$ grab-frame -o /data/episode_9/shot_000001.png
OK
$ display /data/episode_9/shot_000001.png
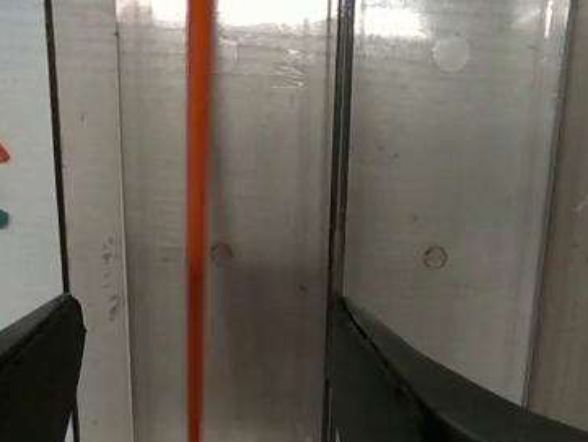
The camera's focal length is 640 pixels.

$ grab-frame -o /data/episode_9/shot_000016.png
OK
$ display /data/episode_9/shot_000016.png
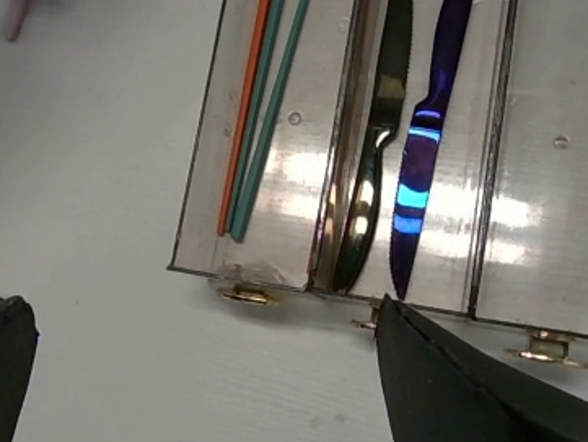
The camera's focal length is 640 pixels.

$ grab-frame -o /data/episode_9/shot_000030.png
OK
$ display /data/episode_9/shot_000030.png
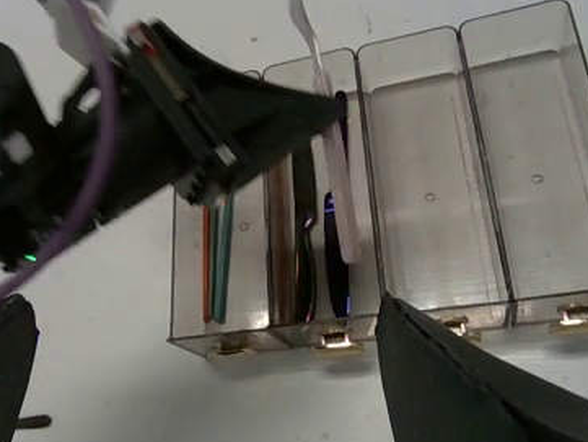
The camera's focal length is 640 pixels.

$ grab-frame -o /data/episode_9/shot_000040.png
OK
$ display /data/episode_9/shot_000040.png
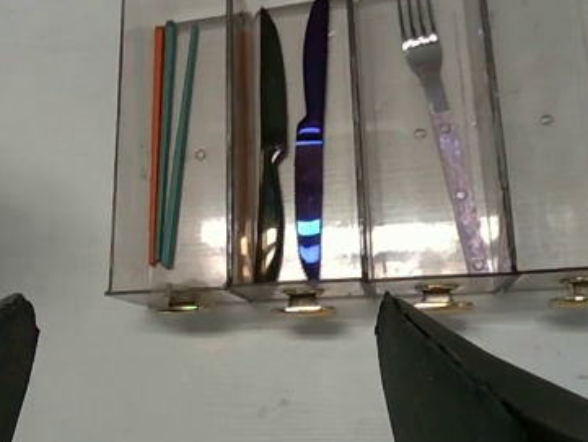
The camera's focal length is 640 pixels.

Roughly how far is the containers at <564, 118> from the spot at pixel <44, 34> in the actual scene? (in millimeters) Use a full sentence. distance from the containers at <564, 118> to the spot at pixel <44, 34> is roughly 405 mm
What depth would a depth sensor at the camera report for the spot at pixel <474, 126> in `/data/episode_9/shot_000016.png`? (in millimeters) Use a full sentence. Measured from the camera, the spot at pixel <474, 126> in `/data/episode_9/shot_000016.png` is 392 mm away.
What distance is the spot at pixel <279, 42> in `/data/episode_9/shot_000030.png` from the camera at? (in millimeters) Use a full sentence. Along the camera's viewing axis, the spot at pixel <279, 42> in `/data/episode_9/shot_000030.png` is 622 mm out.
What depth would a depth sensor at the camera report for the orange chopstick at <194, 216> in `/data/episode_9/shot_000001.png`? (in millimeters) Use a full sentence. The orange chopstick at <194, 216> in `/data/episode_9/shot_000001.png` sits 236 mm from the camera.
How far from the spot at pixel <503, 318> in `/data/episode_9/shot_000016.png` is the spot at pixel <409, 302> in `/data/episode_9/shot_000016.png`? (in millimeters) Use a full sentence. distance from the spot at pixel <409, 302> in `/data/episode_9/shot_000016.png` to the spot at pixel <503, 318> in `/data/episode_9/shot_000016.png` is roughly 52 mm
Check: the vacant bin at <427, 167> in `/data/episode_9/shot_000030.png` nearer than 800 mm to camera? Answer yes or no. yes
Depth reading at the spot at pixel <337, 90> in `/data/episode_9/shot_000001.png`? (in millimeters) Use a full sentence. Measured from the camera, the spot at pixel <337, 90> in `/data/episode_9/shot_000001.png` is 225 mm away.
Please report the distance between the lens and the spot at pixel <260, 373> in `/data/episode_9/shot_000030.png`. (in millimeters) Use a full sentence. As far as I can tell, the spot at pixel <260, 373> in `/data/episode_9/shot_000030.png` is 502 mm from the camera.
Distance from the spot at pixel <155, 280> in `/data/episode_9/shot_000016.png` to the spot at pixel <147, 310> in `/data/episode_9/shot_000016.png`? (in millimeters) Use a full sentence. The estimated distance from the spot at pixel <155, 280> in `/data/episode_9/shot_000016.png` to the spot at pixel <147, 310> in `/data/episode_9/shot_000016.png` is 20 mm.
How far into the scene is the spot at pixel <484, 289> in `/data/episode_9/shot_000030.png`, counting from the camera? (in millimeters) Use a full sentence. The photo places the spot at pixel <484, 289> in `/data/episode_9/shot_000030.png` at a depth of 482 mm.
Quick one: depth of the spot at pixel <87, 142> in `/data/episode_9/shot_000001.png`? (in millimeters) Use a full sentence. The depth of the spot at pixel <87, 142> in `/data/episode_9/shot_000001.png` is 225 mm.
